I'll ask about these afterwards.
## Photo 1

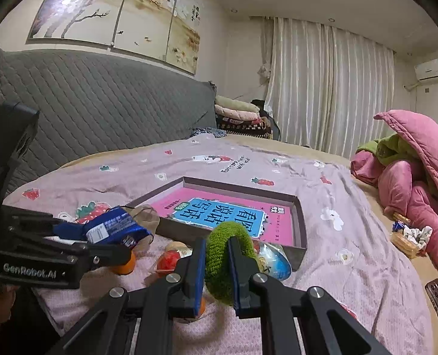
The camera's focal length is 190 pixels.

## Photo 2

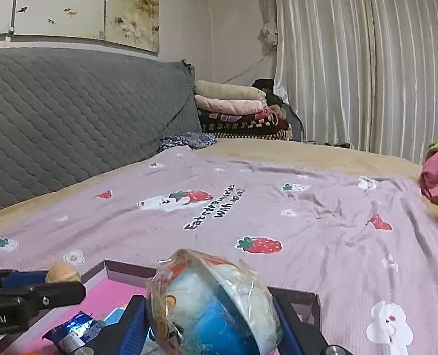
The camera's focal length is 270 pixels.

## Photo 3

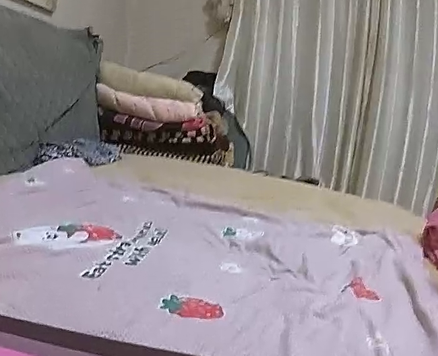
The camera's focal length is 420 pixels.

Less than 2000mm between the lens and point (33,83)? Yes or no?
yes

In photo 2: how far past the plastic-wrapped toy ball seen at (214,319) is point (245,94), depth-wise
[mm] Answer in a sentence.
The front-to-back separation from the plastic-wrapped toy ball seen at (214,319) back to point (245,94) is 1796mm.

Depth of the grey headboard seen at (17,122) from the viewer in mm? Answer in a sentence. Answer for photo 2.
The z-distance from the camera to the grey headboard seen at (17,122) is 691mm.

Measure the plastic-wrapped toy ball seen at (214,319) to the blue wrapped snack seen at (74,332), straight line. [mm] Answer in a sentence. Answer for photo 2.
The plastic-wrapped toy ball seen at (214,319) and the blue wrapped snack seen at (74,332) sit about 213mm from each other.

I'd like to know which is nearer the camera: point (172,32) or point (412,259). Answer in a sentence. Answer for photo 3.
Out of point (172,32) and point (412,259), closest to the camera is point (412,259).

